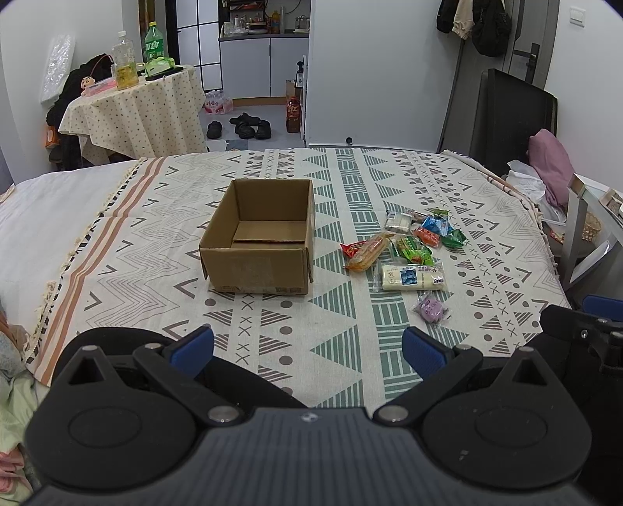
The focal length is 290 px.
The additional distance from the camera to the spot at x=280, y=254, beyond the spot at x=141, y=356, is 0.297 meters.
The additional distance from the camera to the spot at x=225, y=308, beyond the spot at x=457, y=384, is 0.366 meters.
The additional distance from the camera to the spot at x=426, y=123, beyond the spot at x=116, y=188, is 0.985 meters.
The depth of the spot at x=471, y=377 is 0.077 meters.
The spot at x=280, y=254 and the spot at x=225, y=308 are 0.138 meters apart.
